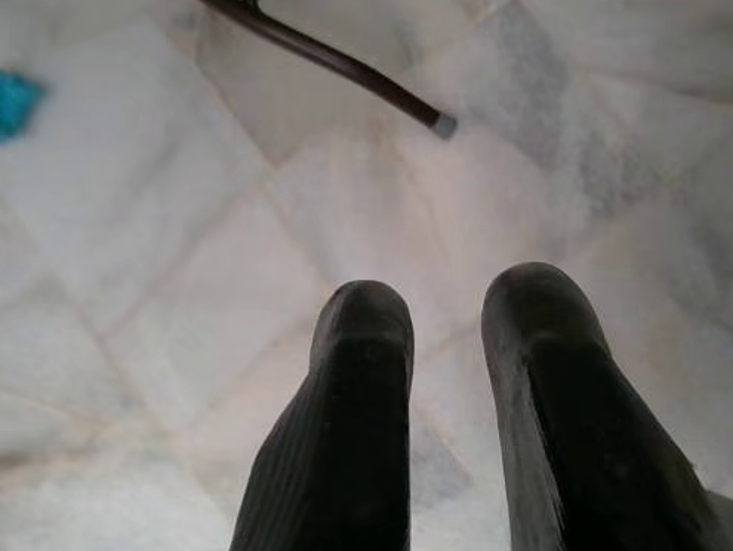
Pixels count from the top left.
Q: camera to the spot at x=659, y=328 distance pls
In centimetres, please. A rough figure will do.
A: 62 centimetres.
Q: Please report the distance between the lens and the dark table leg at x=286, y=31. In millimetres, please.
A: 564 millimetres.
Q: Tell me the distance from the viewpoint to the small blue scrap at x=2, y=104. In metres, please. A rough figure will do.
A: 0.84 metres.
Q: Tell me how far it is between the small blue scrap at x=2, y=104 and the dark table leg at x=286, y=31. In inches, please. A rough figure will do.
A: 20 inches.
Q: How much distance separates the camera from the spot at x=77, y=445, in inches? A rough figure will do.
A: 29 inches.
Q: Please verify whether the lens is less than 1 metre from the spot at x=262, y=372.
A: Yes.
